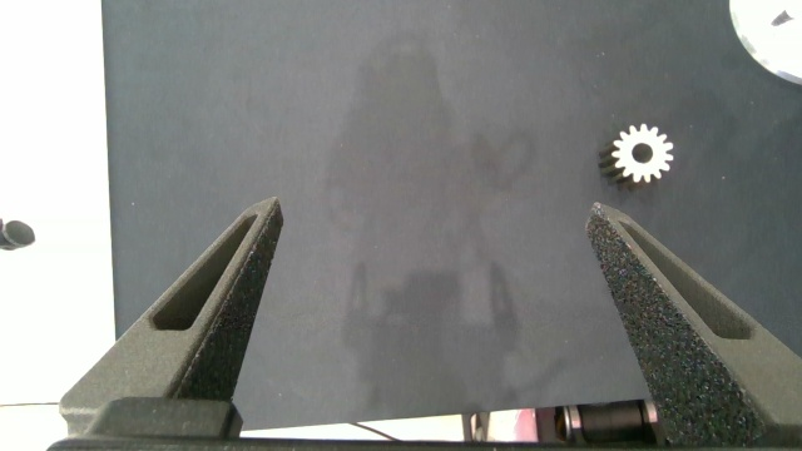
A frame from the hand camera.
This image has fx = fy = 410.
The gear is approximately 42 mm in width.
